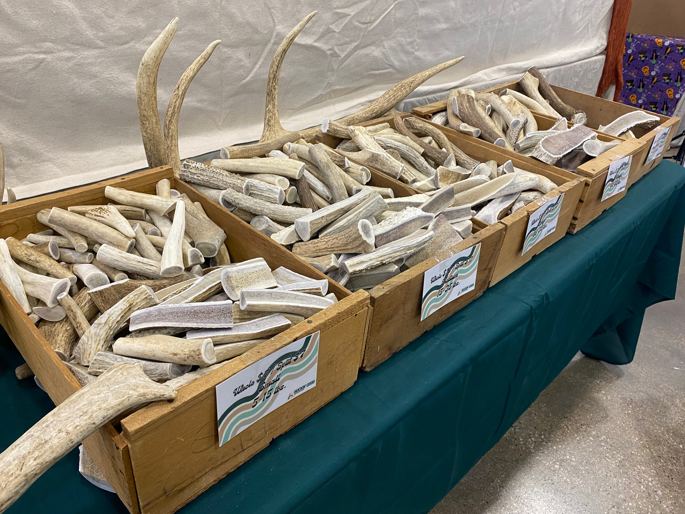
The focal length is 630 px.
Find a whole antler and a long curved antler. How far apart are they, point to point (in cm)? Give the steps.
Whole antler: at (287, 136), depth ≈ 163.3 cm
Long curved antler: at (176, 108), depth ≈ 144.0 cm
Difference across the image ≈ 23.8 cm
Depth difference = 163.3 - 144.0 = 19.3 cm
Straight-line distance = √(difference across the image² + depth difference²) = √(23.8² + 19.3²) = 30.6 cm
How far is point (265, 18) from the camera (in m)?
1.737
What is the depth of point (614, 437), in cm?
211.2
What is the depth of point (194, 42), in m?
1.645
